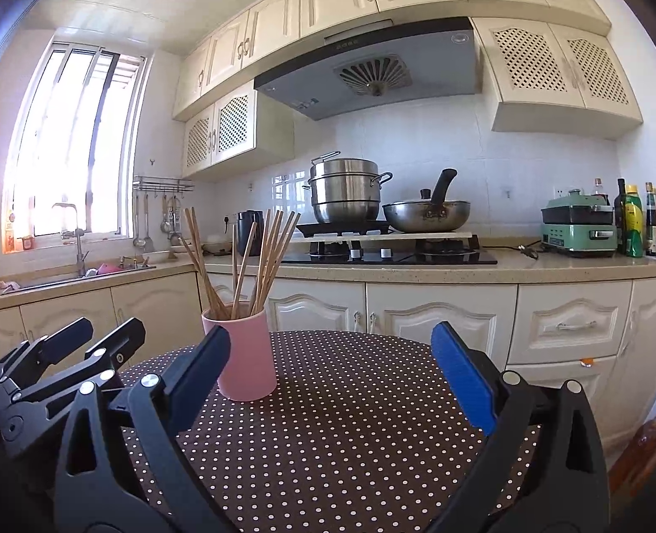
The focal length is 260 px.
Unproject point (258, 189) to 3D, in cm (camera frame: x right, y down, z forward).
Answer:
(-45.5, -49.8, 158.5)

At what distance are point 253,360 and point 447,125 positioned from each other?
122.0 cm

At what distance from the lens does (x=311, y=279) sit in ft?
2.531

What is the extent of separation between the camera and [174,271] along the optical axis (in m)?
0.979

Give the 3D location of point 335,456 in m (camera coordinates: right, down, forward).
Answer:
(0.007, 0.177, 0.191)

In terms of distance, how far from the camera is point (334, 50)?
2.224 ft

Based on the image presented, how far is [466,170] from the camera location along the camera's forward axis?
979 mm

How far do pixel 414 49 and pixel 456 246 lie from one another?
0.735 m

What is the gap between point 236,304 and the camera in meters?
0.323

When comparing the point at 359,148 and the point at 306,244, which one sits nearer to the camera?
the point at 359,148

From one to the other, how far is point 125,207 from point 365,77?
5.017 ft

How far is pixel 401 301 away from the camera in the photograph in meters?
0.648

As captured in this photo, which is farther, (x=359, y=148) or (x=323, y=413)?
(x=359, y=148)

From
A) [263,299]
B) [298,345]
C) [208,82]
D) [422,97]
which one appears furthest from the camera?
[208,82]

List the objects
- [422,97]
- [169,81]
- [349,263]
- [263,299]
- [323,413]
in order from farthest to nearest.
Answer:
[169,81] → [422,97] → [349,263] → [263,299] → [323,413]

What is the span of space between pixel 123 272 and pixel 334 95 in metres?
1.239

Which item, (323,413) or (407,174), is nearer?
(323,413)

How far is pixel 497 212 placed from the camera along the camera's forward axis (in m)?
0.944

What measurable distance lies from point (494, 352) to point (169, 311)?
3.901 feet

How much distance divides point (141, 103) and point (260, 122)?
965mm

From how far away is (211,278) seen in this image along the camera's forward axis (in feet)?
3.384

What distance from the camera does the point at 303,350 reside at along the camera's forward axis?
16.74 inches

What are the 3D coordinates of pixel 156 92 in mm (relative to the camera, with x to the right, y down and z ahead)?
(-1212, -1196, 1185)
